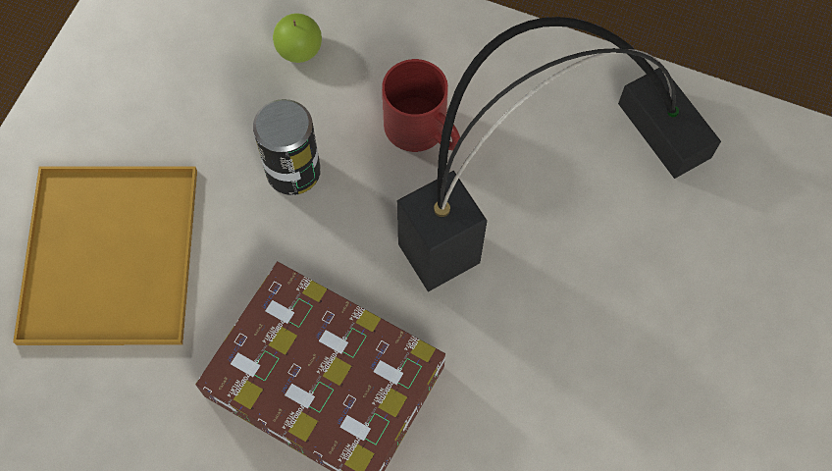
The actual distance between the mug at [415, 97] and the box at [322, 374] is close to 0.4 m.
Looking through the camera, the tray at [107, 257] is about 1.2 m away.
Looking through the camera, the box at [322, 374] is about 1.1 m away.
The can at [287, 146] is at a depth of 1.2 m.
The z-distance from the camera to the mug at [415, 97] is 1.3 m.
The distance from the can at [287, 146] to the tray at [107, 257] is 0.3 m.
The depth of the spot at pixel [184, 213] is 1.3 m.
